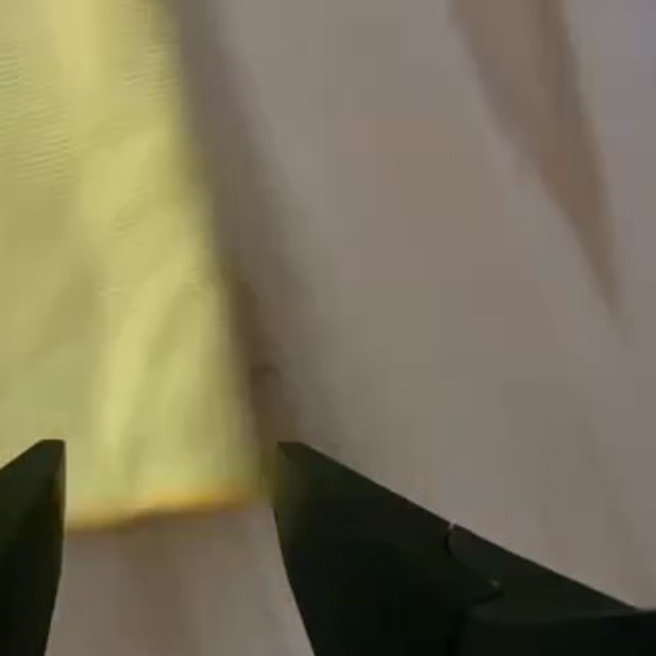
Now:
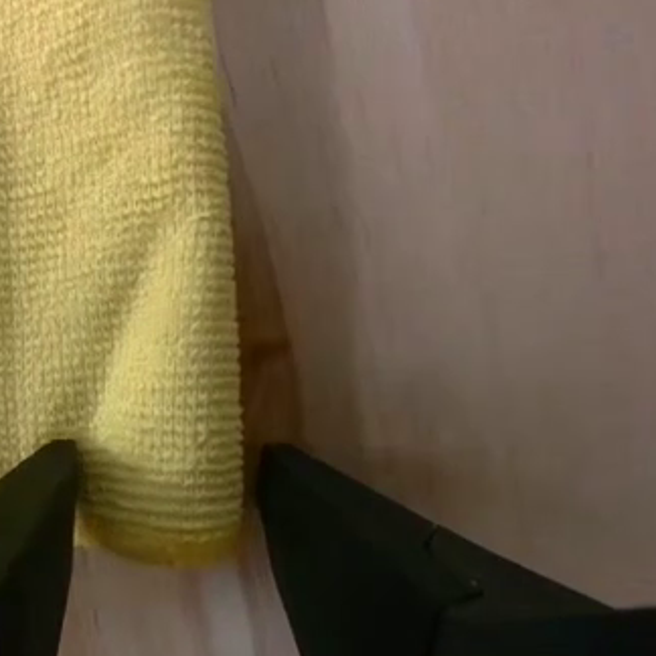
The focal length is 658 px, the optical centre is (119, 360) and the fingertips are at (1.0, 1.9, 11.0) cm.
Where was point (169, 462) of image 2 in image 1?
[193, 437]
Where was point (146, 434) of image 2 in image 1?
[177, 418]
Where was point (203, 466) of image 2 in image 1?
[216, 438]
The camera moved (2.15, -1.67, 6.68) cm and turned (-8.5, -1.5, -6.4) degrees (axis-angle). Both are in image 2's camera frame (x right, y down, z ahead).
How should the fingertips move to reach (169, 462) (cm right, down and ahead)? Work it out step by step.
Same point in image 1: (193, 437)
Lens distortion: small
Corrected for the turn = (193, 437) rotated by (8.5, 1.5, 6.4) degrees = (206, 348)
Parallax in y = 348 - 462 = -114 px
Pixels from centre = 348 - 360 = -12 px
Depth = (focal length * move down - pixels from centre * move ahead) / parallax = (658 * (-1.67) - (-12) * 6.68) / (-114) = (-1098.86 - (-80.16)) / (-114) = -1018.7 / (-114) = 8.9 cm
Right of the camera = (x - centre x) * depth / focal length = (169 - 119) * 8.9 / 658 = 0.7 cm
Down from the camera = (y - centre y) * depth / focal length = (462 - 360) * 8.9 / 658 = 1.4 cm
From the fingertips = (right, down, depth) - fingertips = (0.7, 1.4, 8.9) - (1.0, 1.9, 11.0) = (-0.3, -0.5, -2.1) cm
Would the fingertips close on that exact spot? maybe
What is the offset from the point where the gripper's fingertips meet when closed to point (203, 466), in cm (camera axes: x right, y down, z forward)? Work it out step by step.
Same point in image 1: (216, 438)
Lens distortion: small
Corrected for the turn = (216, 438) rotated by (8.5, 1.5, 6.4) degrees = (229, 352)
Parallax in y = 352 - 466 = -114 px
Pixels from centre = 352 - 360 = -8 px
Depth = (focal length * move down - pixels from centre * move ahead) / parallax = (658 * (-1.67) - (-8) * 6.68) / (-114) = (-1098.86 - (-53.44)) / (-114) = -1045.42 / (-114) = 9.2 cm
Right of the camera = (x - centre x) * depth / focal length = (203 - 119) * 9.2 / 658 = 1.2 cm
Down from the camera = (y - centre y) * depth / focal length = (466 - 360) * 9.2 / 658 = 1.5 cm
From the fingertips = (right, down, depth) - fingertips = (1.2, 1.5, 9.2) - (1.0, 1.9, 11.0) = (0.2, -0.4, -1.8) cm
Would the fingertips close on that exact spot? yes
